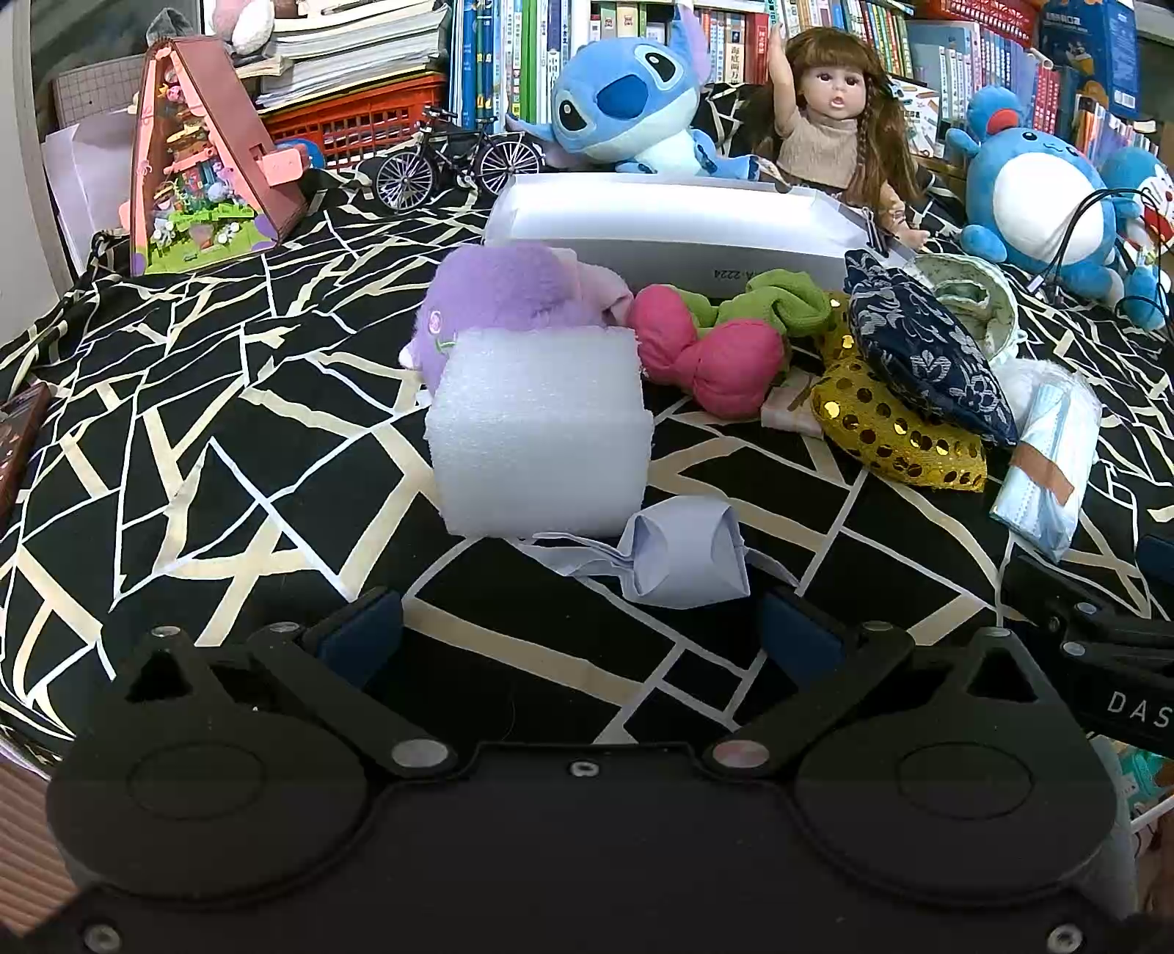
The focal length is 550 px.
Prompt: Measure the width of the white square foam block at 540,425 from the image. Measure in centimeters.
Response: 6.3 cm

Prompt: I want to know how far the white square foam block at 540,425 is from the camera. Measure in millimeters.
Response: That's 147 mm.

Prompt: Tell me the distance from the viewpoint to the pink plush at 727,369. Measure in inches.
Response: 8.0 in from the camera.

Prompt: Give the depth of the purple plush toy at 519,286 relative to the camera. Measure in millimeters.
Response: About 200 mm from the camera.

